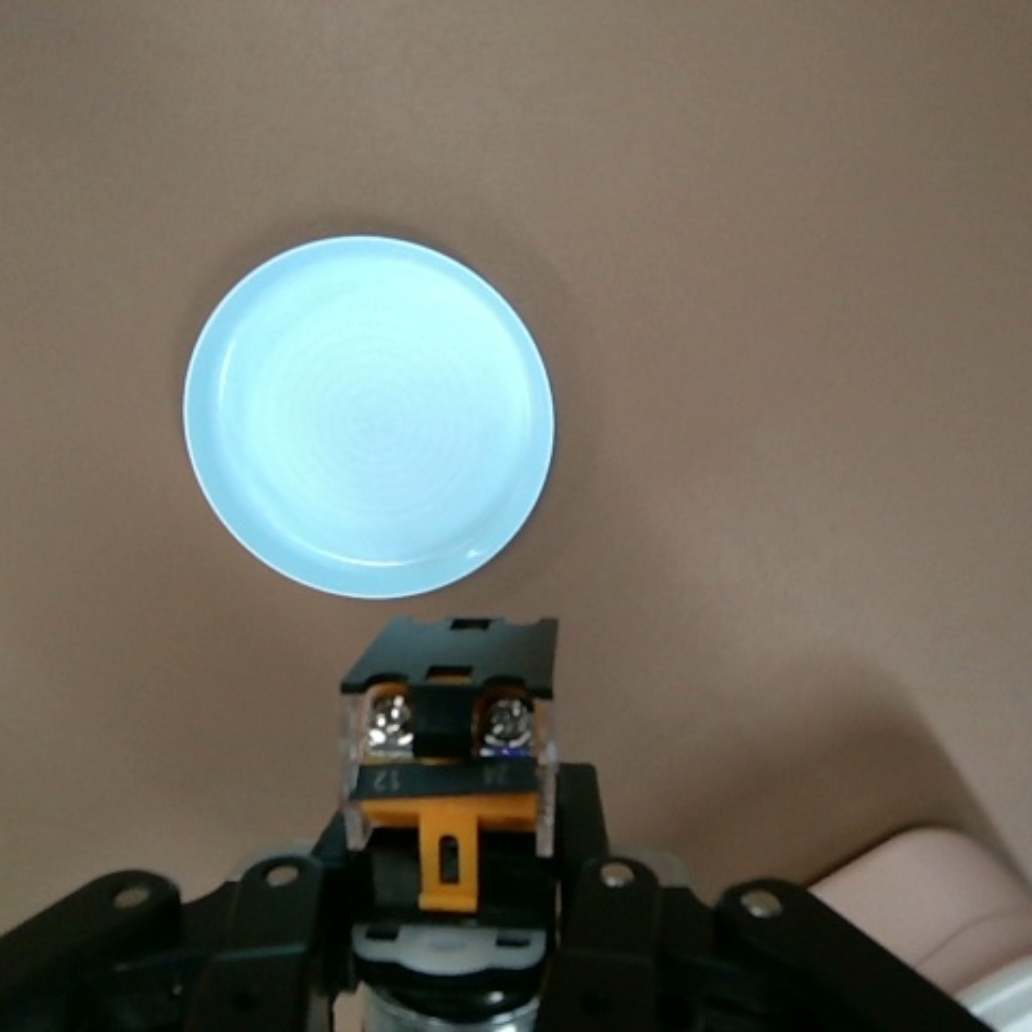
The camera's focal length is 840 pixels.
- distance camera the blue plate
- 0.437 m.
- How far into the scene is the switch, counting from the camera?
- 0.118 m.
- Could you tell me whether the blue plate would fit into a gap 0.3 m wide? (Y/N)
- Y.
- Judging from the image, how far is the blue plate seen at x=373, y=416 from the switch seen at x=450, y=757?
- 0.339 m.
